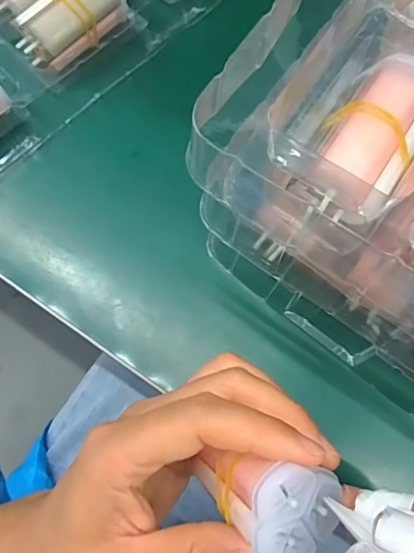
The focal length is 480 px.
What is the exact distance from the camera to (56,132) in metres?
0.287

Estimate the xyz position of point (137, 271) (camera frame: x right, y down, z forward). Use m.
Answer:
(-0.038, -0.003, 0.269)

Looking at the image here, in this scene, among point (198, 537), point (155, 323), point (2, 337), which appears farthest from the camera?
point (2, 337)

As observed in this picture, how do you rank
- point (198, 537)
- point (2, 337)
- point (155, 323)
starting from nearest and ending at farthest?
point (198, 537) < point (155, 323) < point (2, 337)

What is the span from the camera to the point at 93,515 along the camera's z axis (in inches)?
6.97

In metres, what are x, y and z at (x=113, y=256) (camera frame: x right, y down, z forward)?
(-0.053, -0.011, 0.272)

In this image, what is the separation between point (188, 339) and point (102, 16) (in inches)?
7.74

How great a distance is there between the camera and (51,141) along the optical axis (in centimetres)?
28.6

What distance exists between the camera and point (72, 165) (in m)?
0.284

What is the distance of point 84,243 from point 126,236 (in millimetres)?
24

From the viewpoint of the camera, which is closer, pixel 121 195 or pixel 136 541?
pixel 136 541

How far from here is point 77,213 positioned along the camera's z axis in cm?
27.8

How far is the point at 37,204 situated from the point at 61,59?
3.48 inches

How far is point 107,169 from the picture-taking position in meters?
0.284

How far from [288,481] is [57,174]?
21.0 centimetres

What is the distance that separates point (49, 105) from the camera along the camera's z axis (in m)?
0.291

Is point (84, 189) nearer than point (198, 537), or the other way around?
point (198, 537)

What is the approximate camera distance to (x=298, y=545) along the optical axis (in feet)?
0.539

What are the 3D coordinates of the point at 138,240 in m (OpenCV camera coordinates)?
(-0.039, -0.021, 0.275)

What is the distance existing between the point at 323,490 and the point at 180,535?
0.056m

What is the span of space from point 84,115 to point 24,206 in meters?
0.065

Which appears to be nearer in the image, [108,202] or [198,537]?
[198,537]

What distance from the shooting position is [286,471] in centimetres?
16.1
